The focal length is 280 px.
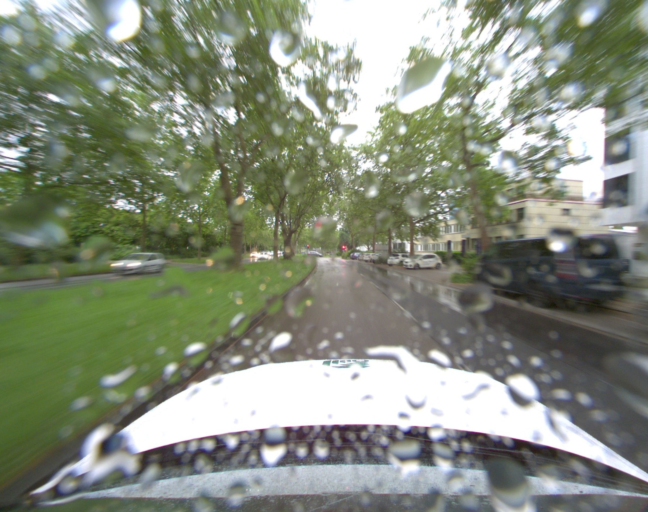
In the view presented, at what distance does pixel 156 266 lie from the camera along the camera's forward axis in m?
22.3

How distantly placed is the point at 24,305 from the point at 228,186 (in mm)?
9464

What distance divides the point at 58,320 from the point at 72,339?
1.76 m

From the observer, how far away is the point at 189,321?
206 inches

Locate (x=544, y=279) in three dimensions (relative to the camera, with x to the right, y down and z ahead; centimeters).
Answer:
(596, 62, 728)

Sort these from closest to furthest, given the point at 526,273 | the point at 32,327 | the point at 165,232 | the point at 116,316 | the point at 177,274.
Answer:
the point at 32,327
the point at 116,316
the point at 526,273
the point at 177,274
the point at 165,232

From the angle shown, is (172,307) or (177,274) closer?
(172,307)

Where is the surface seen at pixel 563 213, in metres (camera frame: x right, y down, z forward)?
(25.09, -4.35, 28.01)

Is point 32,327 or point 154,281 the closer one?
point 32,327

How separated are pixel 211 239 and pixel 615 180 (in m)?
61.2

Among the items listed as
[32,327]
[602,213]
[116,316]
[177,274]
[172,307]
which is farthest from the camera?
[602,213]

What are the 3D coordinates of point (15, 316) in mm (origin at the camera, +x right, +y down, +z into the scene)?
(-5129, 985, 5112)

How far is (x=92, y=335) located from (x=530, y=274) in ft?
32.6

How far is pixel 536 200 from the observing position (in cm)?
2773

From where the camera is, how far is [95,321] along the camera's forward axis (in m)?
4.78

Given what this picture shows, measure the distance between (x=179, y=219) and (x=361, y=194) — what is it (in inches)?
1077

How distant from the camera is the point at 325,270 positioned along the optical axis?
22.1 meters

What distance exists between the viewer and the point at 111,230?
3982cm

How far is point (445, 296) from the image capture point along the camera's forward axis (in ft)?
31.8

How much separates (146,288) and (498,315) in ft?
31.4

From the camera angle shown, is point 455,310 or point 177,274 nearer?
point 455,310

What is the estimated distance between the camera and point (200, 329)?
482cm

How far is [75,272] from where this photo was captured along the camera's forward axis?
18.9 m
